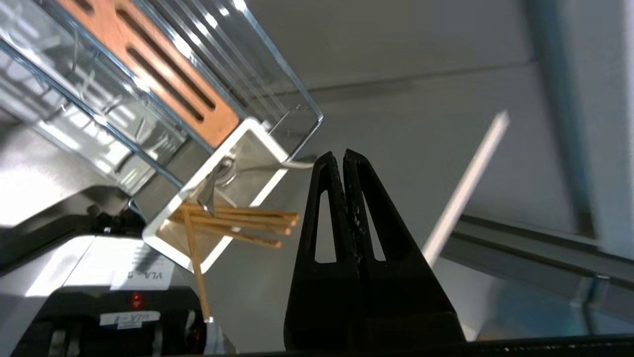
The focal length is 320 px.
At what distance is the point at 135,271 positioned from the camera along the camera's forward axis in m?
0.601

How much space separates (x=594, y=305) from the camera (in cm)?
46.3

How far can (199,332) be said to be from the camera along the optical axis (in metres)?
0.726

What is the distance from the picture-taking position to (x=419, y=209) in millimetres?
270

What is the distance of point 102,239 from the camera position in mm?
562

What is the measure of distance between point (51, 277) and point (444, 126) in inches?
25.30

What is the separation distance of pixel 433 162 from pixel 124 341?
0.692m

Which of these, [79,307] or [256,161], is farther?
[79,307]

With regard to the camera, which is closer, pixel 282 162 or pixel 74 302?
pixel 282 162

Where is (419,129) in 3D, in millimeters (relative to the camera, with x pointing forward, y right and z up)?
(324, 105, 54)

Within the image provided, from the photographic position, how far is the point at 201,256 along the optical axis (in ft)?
1.101

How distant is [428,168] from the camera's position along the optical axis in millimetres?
289

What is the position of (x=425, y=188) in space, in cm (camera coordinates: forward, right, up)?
(27.9, 9.6, -0.5)

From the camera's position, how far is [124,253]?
0.584 metres

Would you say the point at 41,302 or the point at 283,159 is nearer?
the point at 283,159

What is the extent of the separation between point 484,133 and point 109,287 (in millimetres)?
650

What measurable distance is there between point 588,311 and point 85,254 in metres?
0.810

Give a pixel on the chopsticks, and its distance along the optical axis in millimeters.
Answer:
[237,223], 335 millimeters

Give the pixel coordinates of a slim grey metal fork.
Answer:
(223,173)

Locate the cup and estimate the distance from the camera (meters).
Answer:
(267, 184), 0.363 meters
